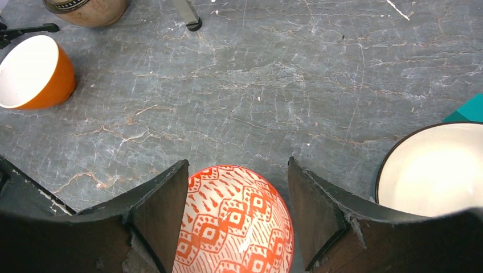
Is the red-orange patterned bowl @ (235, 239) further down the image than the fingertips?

Yes.

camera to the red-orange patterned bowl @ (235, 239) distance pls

The red-orange patterned bowl sits about 24.2 centimeters away.

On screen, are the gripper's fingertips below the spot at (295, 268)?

No.

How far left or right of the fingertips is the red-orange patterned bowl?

0.3 centimeters to the left, roughly.

